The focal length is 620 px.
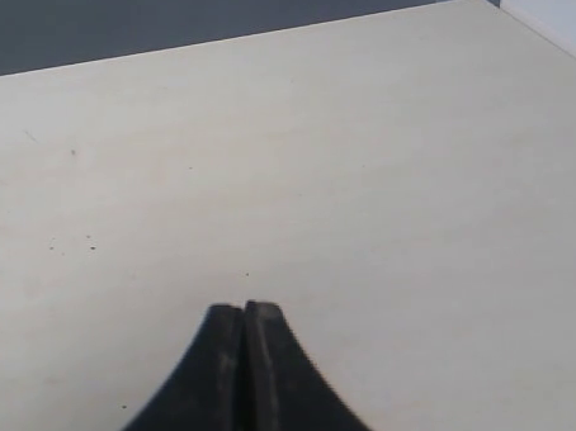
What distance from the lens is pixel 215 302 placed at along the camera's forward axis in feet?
1.17

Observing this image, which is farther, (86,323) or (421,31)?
(421,31)

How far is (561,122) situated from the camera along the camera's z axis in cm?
46.9

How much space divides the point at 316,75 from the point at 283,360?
1.612 ft

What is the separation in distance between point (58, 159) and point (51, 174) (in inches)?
0.85

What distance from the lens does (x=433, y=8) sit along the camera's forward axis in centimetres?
65.3

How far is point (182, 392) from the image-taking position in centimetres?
8.5

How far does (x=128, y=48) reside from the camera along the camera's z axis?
91.2 centimetres

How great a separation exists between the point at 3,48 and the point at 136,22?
0.19m

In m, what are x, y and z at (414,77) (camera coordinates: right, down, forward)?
(0.108, -0.119, 0.541)

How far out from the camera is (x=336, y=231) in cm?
39.6

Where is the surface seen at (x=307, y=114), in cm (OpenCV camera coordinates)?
(1.6, -8.2, 50.9)

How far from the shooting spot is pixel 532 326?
1.082 feet

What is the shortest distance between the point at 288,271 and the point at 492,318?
11.3 cm

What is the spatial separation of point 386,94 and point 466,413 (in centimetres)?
29.6

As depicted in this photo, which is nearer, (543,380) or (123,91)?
(543,380)

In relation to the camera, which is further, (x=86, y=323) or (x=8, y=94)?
(x=8, y=94)

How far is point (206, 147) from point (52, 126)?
15.0cm

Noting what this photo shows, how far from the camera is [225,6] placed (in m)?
0.91

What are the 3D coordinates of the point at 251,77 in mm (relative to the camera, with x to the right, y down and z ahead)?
(-33, -127, 569)

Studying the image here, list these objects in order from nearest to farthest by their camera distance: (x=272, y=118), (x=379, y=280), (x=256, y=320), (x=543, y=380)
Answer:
(x=256, y=320)
(x=543, y=380)
(x=379, y=280)
(x=272, y=118)

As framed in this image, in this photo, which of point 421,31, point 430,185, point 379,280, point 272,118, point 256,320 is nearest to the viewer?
point 256,320

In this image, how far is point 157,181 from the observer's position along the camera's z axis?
0.46 meters
